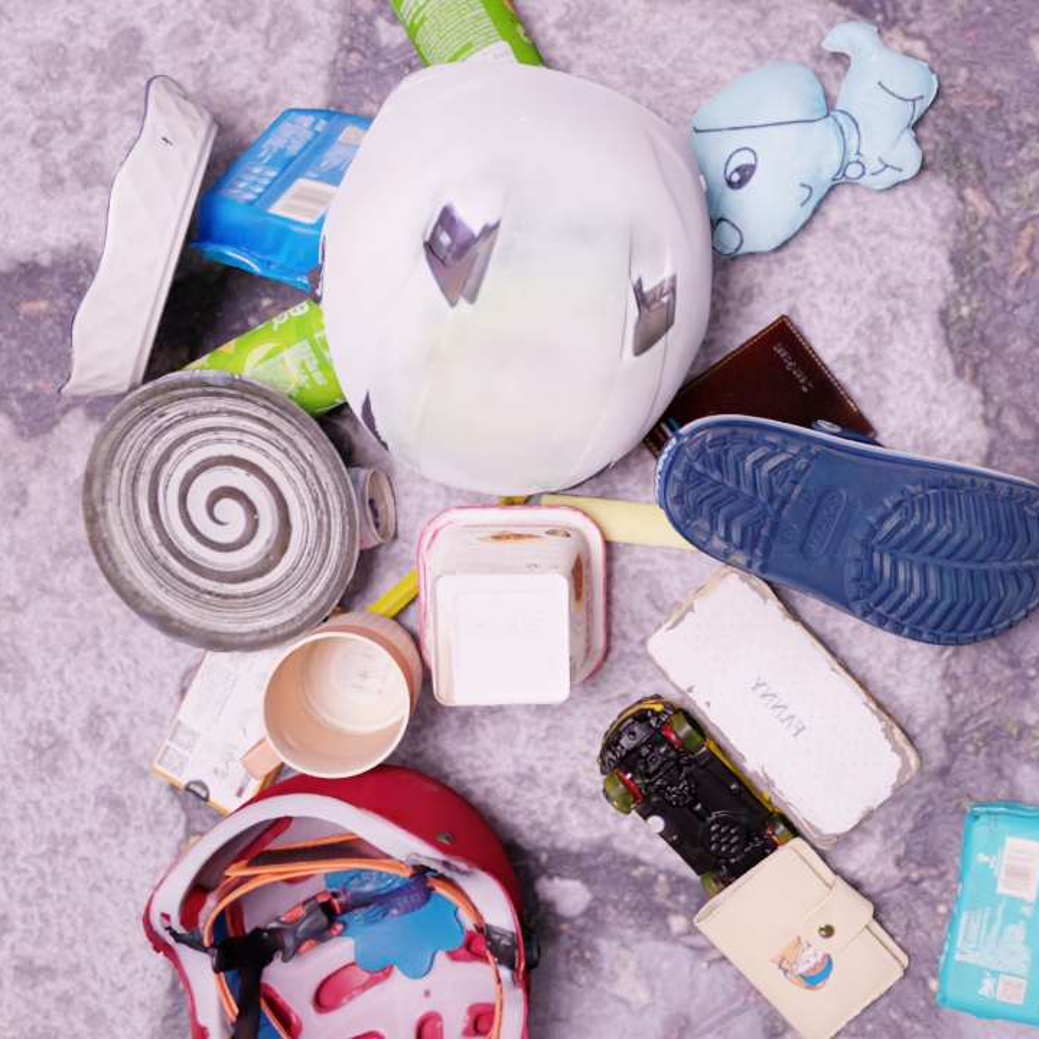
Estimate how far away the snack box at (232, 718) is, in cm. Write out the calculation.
Opposite edges: (294, 642), (216, 810)
Real size ≈ 12.2 cm
Apparent size = √((294 - 216)² + (810 - 642)²) = 185 px
Focal length ≈ 1320 px
Distance = focal length · real size / apparent size = 1320 · 12.2 / 185 = 87.0 cm
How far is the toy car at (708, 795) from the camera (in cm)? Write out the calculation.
Opposite edges: (618, 716), (755, 866)
Real size ≈ 12.5 cm
Apparent size = √((755 - 618)² + (866 - 716)²) = 203 px
Distance = focal length · real size / apparent size = 1320 · 12.5 / 203 = 81.3 cm
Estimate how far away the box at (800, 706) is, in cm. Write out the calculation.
Opposite edges: (682, 601), (874, 810)
Real size ≈ 17.2 cm
Apparent size = √((874 - 682)² + (810 - 601)²) = 284 px
Distance = focal length · real size / apparent size = 1320 · 17.2 / 284 = 79.9 cm
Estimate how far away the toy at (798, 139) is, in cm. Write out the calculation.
Opposite edges: (706, 196), (936, 76)
Real size ≈ 15.9 cm
Apparent size = √((936 - 706)² + (196 - 76)²) = 259 px
Distance = focal length · real size / apparent size = 1320 · 15.9 / 259 = 81.0 cm
